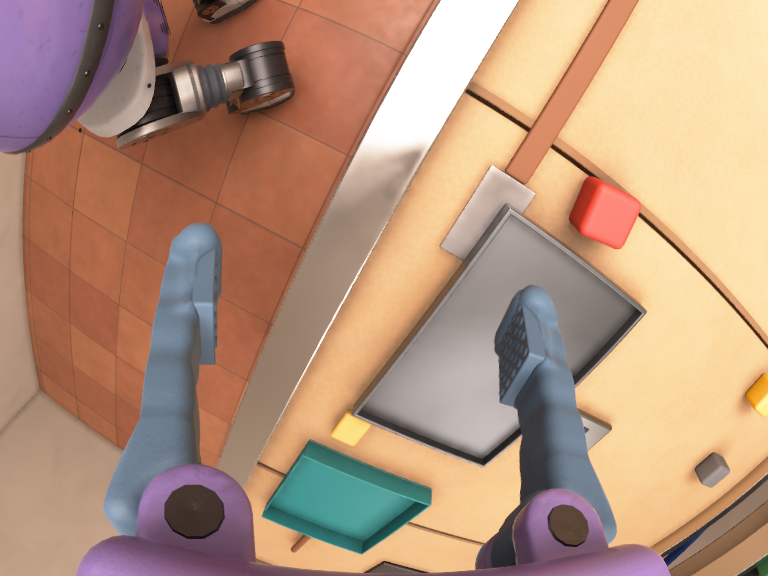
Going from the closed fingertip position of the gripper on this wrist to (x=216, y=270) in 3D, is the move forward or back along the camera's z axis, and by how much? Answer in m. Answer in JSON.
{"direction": "back", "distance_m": 0.029}

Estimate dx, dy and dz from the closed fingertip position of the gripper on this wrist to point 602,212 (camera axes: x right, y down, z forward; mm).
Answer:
(206, -70, 185)

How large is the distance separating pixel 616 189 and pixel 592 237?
0.05 m

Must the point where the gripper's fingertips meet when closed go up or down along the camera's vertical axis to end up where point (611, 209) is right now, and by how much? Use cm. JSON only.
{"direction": "up", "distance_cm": 7.3}

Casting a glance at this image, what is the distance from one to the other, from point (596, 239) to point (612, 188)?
5.1cm

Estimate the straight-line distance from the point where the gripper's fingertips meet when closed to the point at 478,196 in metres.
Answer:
0.27

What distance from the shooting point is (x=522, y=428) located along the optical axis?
10.3cm

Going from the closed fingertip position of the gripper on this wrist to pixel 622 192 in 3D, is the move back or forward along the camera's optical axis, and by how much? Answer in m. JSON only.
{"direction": "forward", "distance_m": 0.179}

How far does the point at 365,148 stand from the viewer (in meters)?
0.34

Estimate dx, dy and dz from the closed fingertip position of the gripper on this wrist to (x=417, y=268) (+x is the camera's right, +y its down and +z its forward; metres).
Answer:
(0.041, -0.021, 0.282)

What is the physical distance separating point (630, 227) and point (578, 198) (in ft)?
0.20

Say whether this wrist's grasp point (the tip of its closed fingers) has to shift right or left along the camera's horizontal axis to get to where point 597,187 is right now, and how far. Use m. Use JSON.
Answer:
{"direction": "right", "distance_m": 0.200}

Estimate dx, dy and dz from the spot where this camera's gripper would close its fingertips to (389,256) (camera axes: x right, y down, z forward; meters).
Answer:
(0.011, -0.033, 0.280)

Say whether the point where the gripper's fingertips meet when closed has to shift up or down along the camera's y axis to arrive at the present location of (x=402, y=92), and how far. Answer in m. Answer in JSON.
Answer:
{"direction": "up", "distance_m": 0.168}

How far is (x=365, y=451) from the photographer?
1.850ft

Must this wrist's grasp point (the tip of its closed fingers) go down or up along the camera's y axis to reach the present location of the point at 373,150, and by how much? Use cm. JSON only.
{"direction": "up", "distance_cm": 12.3}

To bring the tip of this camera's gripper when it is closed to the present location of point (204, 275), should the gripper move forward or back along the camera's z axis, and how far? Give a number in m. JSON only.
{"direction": "back", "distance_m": 0.036}

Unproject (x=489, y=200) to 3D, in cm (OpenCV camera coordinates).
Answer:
(10.3, -8.5, 37.0)

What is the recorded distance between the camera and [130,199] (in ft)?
4.08

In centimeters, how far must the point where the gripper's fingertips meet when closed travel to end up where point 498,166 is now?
27.8
